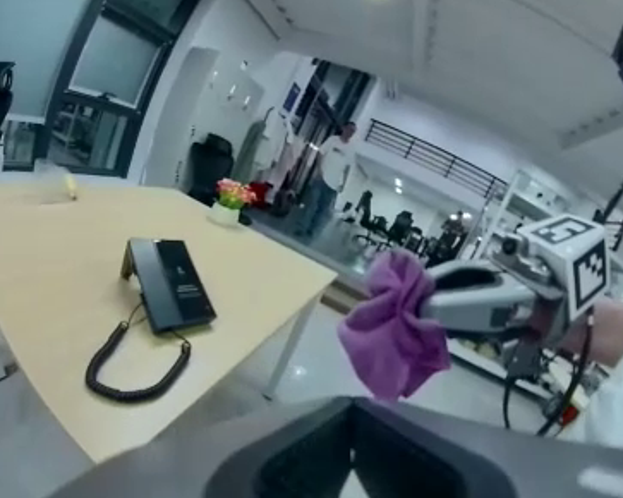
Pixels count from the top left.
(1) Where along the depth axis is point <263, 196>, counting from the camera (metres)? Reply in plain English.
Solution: Point <263, 196> sits about 4.089 m away.
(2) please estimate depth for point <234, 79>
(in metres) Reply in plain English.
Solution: I'd say 2.288 m.
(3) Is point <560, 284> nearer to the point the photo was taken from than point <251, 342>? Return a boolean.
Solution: True
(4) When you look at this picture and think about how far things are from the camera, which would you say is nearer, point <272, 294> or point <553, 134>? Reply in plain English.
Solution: Point <272, 294> is the nearer one.
